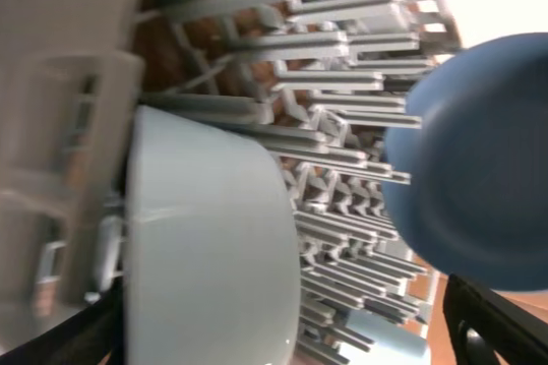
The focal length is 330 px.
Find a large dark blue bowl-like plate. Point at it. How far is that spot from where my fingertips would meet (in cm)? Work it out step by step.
Where the fingertips would meet: pixel (302, 301), depth: about 9.5 cm
Large dark blue bowl-like plate: pixel (510, 211), depth: about 27.9 cm
Forward = object depth - fingertip depth = 27.9 - 9.5 = 18.4 cm
Right of the fingertips: about 17.7 cm
Down from the fingertips: about -0.8 cm
Total distance = sqrt(forward^2 + right^2 + down^2) = sqrt(18.4^2 + 17.7^2 + (-0.8)^2) = 25.5 cm
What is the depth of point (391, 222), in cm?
31.0
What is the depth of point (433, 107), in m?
0.32
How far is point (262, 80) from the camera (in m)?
0.25
